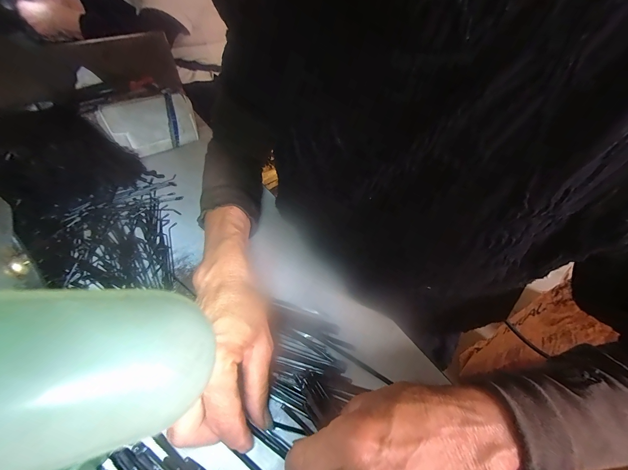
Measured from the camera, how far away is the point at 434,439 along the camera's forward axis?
0.507 ft

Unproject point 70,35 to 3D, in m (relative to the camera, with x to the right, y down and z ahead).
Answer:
(-0.679, -0.558, 0.744)

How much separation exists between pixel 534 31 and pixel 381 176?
0.287 ft

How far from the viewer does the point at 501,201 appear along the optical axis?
5.34 inches

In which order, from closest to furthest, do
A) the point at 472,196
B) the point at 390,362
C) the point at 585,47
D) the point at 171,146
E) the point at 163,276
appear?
the point at 585,47 → the point at 472,196 → the point at 390,362 → the point at 163,276 → the point at 171,146

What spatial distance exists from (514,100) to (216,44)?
1.019 m

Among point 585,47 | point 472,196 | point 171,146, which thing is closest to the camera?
point 585,47

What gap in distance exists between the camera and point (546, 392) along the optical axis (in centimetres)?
17.0

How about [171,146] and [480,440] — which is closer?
[480,440]

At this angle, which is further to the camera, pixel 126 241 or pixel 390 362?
pixel 126 241

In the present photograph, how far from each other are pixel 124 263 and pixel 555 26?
370 mm

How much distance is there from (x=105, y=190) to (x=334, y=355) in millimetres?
364

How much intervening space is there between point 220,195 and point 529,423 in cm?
29.7

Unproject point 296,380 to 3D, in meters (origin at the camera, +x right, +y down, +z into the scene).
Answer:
(-0.014, 0.122, 0.225)

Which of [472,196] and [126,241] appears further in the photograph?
[126,241]

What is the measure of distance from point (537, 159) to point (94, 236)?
1.321 ft

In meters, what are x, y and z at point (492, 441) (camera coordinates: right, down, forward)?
(0.107, 0.124, 0.160)

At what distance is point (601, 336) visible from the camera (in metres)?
0.465

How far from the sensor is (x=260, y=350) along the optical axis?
0.204 metres

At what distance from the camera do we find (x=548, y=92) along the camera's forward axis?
111 millimetres

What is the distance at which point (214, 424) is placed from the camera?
167 mm

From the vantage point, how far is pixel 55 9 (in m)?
0.707

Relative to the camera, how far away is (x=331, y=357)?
23.9 cm
